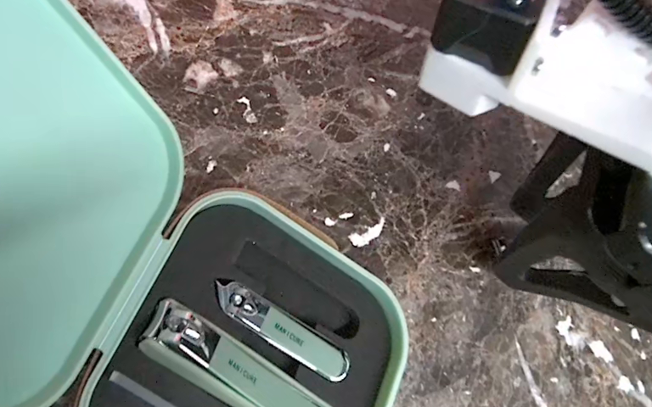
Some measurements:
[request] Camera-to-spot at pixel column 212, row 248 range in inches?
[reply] Its depth is about 8.8 in.
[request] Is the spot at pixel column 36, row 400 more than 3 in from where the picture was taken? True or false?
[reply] true
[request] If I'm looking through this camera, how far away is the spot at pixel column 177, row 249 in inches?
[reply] Depth: 8.4 in.
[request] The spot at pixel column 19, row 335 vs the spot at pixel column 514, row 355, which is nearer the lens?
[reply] It's the spot at pixel column 19, row 335.
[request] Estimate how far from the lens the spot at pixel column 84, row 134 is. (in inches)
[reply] Estimated at 7.2 in.
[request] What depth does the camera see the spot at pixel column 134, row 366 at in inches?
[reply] The camera is 7.9 in from the spot at pixel column 134, row 366.
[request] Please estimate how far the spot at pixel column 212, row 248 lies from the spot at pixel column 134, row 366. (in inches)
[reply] Approximately 1.9 in.
